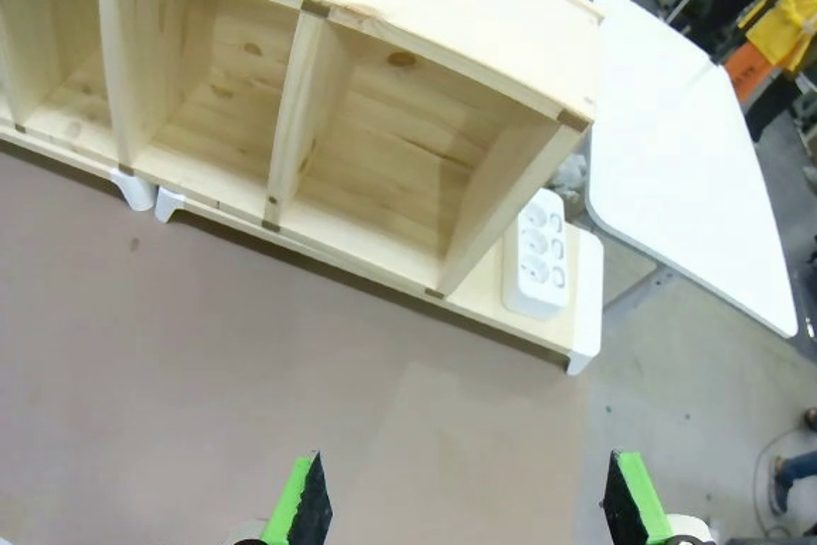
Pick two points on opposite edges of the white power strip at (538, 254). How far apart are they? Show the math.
Real span ≈ 7.7 cm
Edge pixels: (504, 254), (565, 254)
Span in pixels = 565 - 504 = 61 px
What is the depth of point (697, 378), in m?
2.089
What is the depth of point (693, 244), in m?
0.928
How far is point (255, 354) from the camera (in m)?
0.509
